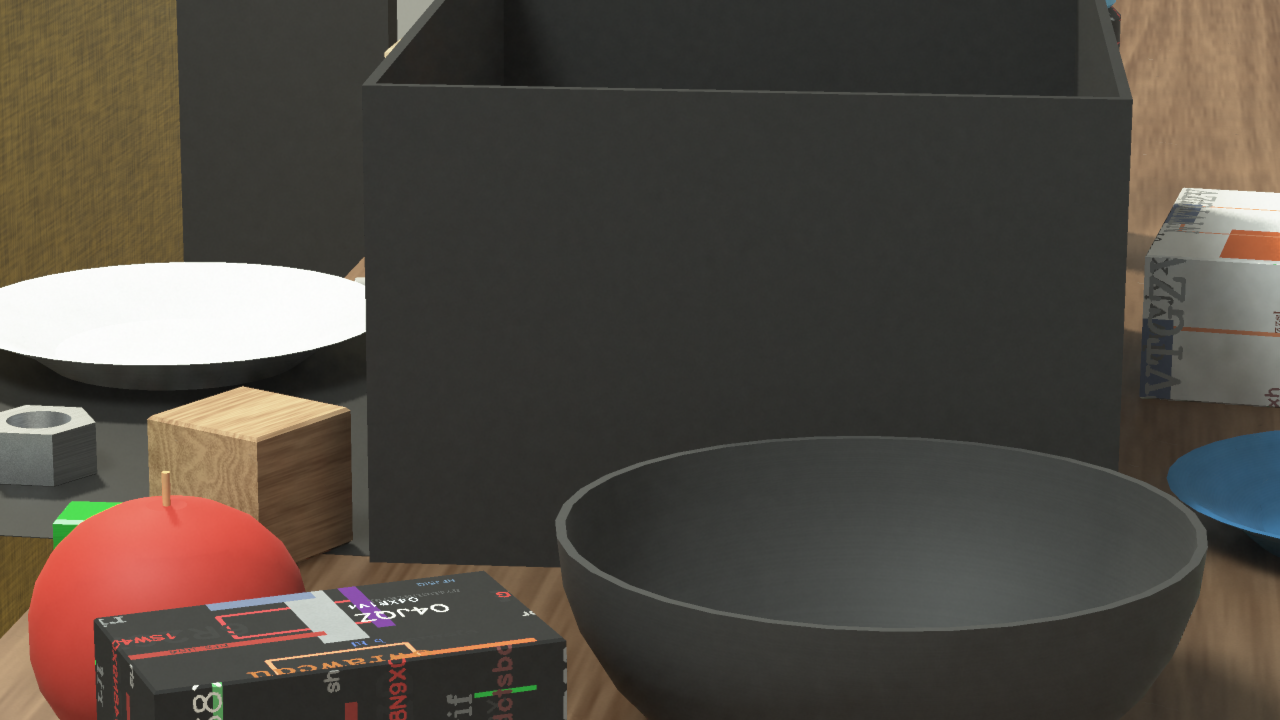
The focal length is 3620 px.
Question: Okay, the bowl at (879, 569) versus the spot at (1082, 15): which one's closer to the camera? Tell me briefly.
Answer: The closer one is the bowl at (879, 569).

Question: camera-to-spot at (246, 184) minus camera-to-nut at (46, 445)? Roughly is fine. Tell me briefly.
Answer: About 11 ft further away.

Question: Checking: how far is the block at (262, 463) from my camera right now? Roughly is fine. Tell me briefly.
Answer: Maybe 4 ft.

Question: Which is closer to the camera if you compare the spot at (53, 112) and the plate at (178, 322)? Tell me briefly.
Answer: That's the plate at (178, 322).

Question: The spot at (185, 454) closer than 8.6 ft to the lens?
Answer: yes

